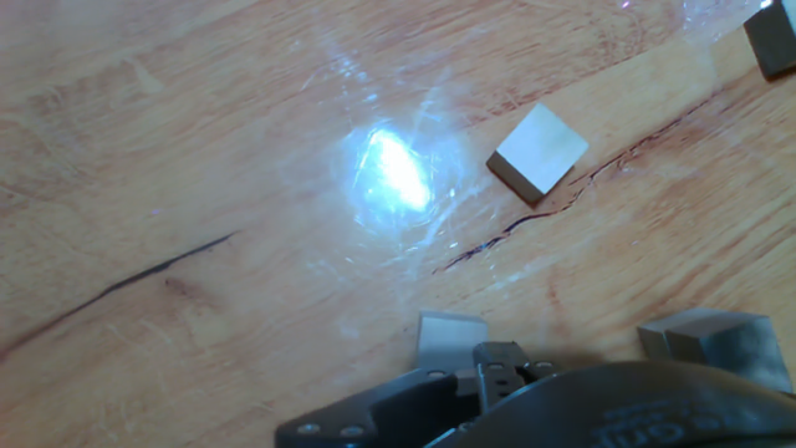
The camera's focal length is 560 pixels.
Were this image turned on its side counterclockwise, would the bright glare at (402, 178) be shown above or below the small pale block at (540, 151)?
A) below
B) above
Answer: A
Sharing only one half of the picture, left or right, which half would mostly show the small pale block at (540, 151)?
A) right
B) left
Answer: A
